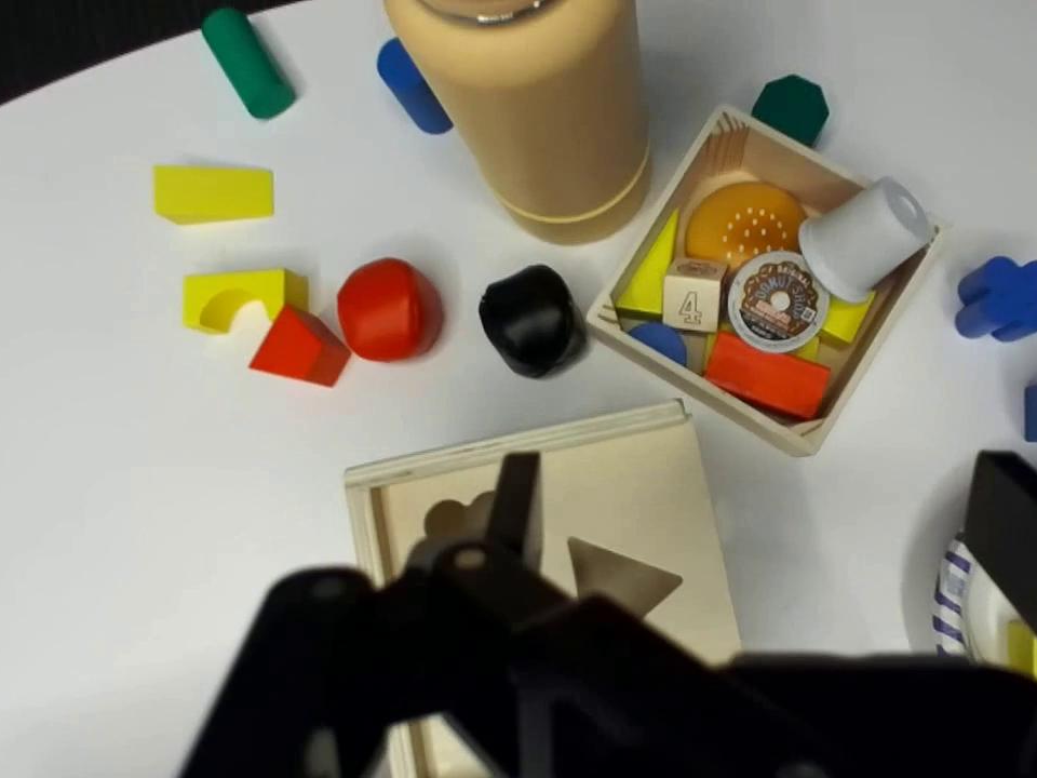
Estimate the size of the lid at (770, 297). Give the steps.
True span ≈ 5.0 cm
Endpoints: (747, 264), (803, 343)
Apparent span = √((803 − 747)² + (343 − 264)²) = 97 px
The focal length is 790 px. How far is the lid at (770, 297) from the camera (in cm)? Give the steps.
Depth = focal length × true span ÷ apparent span = 790 × 5.0 ÷ 97 = 40.7 cm
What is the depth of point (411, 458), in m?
0.319
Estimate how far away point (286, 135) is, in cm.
49.3
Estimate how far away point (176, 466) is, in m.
0.479
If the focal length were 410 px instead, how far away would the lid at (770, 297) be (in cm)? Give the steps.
Depth = focal length × true span ÷ apparent span = 410 × 5.0 ÷ 97 = 21.1 cm
